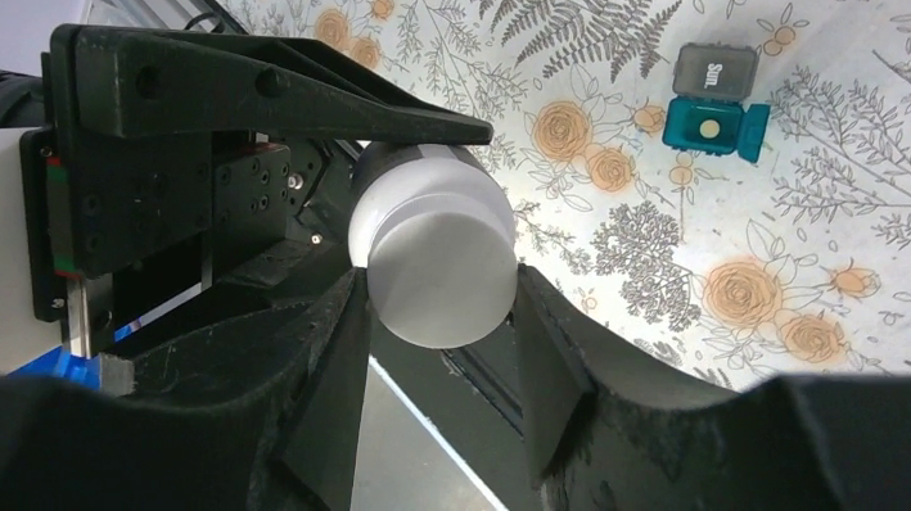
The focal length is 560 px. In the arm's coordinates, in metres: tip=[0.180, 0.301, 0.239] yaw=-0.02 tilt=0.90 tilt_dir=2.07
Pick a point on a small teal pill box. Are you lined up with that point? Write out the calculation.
Small teal pill box: at (715, 126)
Going straight down, the gripper lands at: (441, 277)
Offset right in the picture ≈ 0.038 m
Offset up in the picture ≈ 0.043 m
Picture right, in the arm's axes = (cos(yaw), sin(yaw)) = (cos(-0.02), sin(-0.02)) = (1.000, -0.020)
Picture up, in the arm's axes = (-sin(yaw), cos(yaw)) = (0.020, 1.000)
Move = offset right × picture right + offset up × picture up = 0.038 × (1.000, -0.020) + 0.043 × (0.020, 1.000) = (0.039, 0.042) m
Goal = tip + move = (0.180, 0.301) + (0.039, 0.042) = (0.219, 0.343) m
Distance to move = √(0.039² + 0.042²) = 0.057 m
Lined up (within 0.02 m)? 0.057 ≥ 0.02, so no
